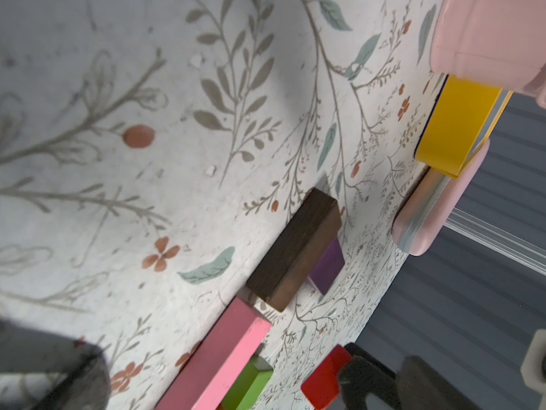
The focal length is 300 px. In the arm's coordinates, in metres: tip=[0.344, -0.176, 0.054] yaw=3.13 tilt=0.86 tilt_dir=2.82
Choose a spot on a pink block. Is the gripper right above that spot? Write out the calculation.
Pink block: pixel (213, 369)
Where the gripper would land: (182, 298)
Gap right in the picture ≈ -0.001 m
Gap up in the picture ≈ -0.041 m
Picture right, in the arm's axes = (cos(yaw), sin(yaw)) = (cos(3.13), sin(3.13)) = (-1.000, 0.012)
Picture up, in the arm's axes = (-sin(yaw), cos(yaw)) = (-0.012, -1.000)
Move = gap right * picture right + gap up * picture up = -0.001 * (-1.000, 0.012) + (-0.041) * (-0.012, -1.000) = (0.001, 0.041) m
New position = tip + move = (0.344, -0.176) + (0.001, 0.041) = (0.345, -0.135) m
Length of the move = sqrt(0.001^2 + 0.041^2) = 0.041 m
Lined up (within 0.02 m)? 0.041 >= 0.02, so no
